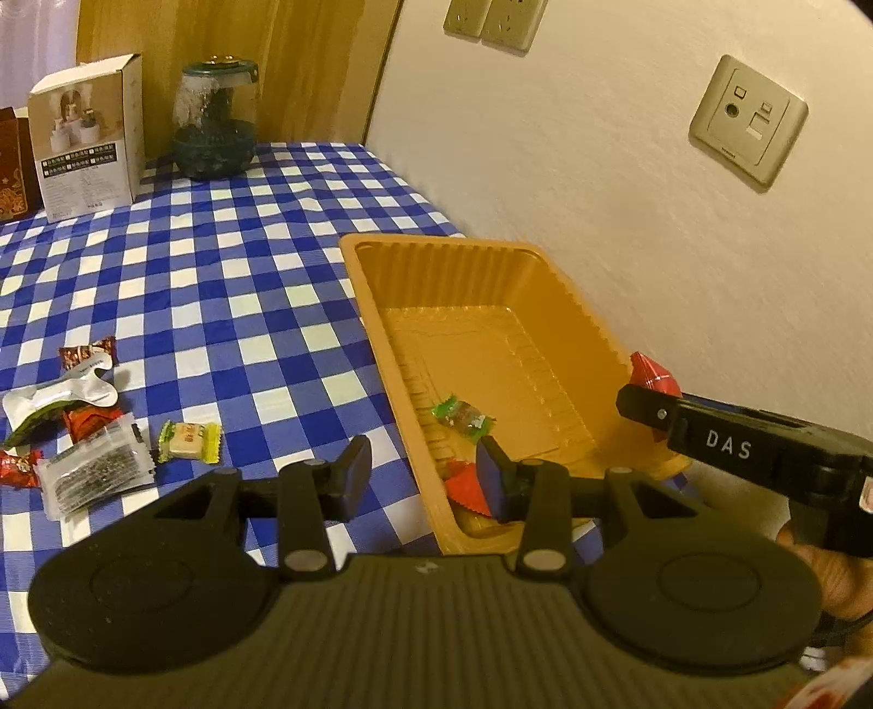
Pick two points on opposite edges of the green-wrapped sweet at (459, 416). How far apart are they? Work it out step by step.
Actual size ≈ 4.5 cm
Edge pixels: (438, 404), (489, 434)
Size in pixels = √((489 − 438)² + (434 − 404)²) = 59 px
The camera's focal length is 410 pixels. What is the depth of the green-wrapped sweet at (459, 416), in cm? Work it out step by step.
Distance = focal length × actual size ÷ size in pixels = 410 × 4.5 ÷ 59 = 31.3 cm
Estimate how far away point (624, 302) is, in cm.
35.8
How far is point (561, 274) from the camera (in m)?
0.39
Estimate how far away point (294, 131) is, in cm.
60.1
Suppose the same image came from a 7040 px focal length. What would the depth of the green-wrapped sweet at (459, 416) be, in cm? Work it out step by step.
Distance = focal length × actual size ÷ size in pixels = 7040 × 4.5 ÷ 59 = 536.9 cm
